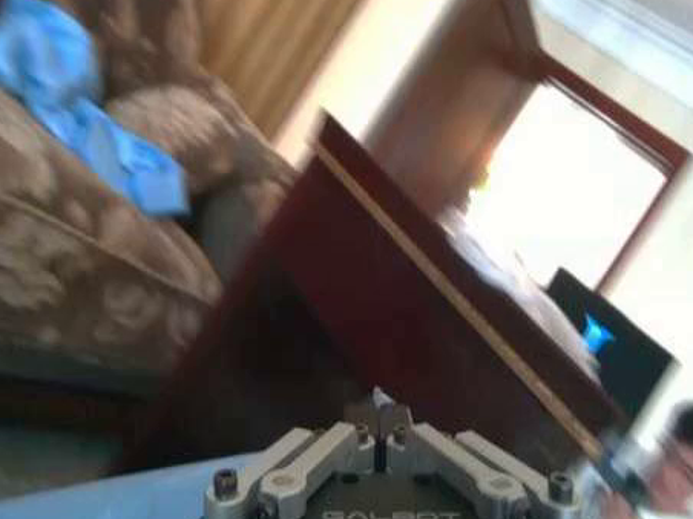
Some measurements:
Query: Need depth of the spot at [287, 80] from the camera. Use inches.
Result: roughly 133.9 in
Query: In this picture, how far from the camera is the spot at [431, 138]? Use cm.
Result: roughly 291.4 cm
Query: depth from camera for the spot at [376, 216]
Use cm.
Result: roughly 67.0 cm
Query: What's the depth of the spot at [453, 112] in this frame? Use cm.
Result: roughly 293.2 cm
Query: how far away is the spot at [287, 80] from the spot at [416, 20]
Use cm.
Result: roughly 93.4 cm
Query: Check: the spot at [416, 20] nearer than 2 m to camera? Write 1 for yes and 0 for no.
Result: 0
